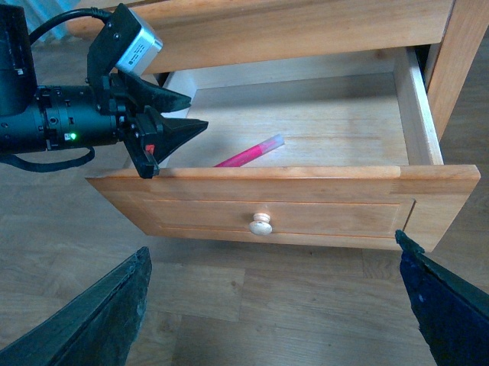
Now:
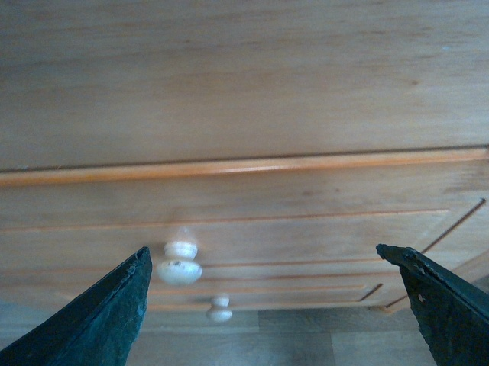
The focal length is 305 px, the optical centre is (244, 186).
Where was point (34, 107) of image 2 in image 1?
[253, 39]
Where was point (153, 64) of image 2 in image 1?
[285, 25]
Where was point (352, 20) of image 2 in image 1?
[328, 13]
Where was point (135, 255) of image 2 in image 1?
on the gripper
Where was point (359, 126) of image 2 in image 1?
[337, 42]
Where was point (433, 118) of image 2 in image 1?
[357, 38]
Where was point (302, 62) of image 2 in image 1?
[318, 23]
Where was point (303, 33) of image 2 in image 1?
[318, 16]
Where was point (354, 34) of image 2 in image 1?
[329, 16]
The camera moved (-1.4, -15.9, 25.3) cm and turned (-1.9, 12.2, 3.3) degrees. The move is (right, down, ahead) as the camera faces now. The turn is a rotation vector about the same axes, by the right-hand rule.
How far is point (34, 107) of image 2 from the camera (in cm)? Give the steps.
Same point in image 1: (253, 39)
Lens distortion: small
Corrected for the turn = (253, 39) rotated by (1.9, -12.2, -3.3) degrees = (178, 25)
Shift in x = 178 − 34 = 144 px
Pixels from centre = 178 − 244 = -66 px
Depth = (focal length × move right − pixels from centre × move ahead) / shift = (305 × (-1.4) − (-66) × 25.3) / 144 = (-427 − (-1669.8)) / 144 = 1242.8 / 144 = 8.6 cm
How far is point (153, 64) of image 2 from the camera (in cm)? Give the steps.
Same point in image 1: (285, 25)
Lens distortion: small
Corrected for the turn = (285, 25) rotated by (1.9, -12.2, -3.3) degrees = (210, 12)
Shift in x = 210 − 153 = 57 px
Pixels from centre = 210 − 244 = -34 px
Depth = (focal length × move right − pixels from centre × move ahead) / shift = (305 × (-1.4) − (-34) × 25.3) / 57 = (-427 − (-860.2)) / 57 = 433.2 / 57 = 7.6 cm
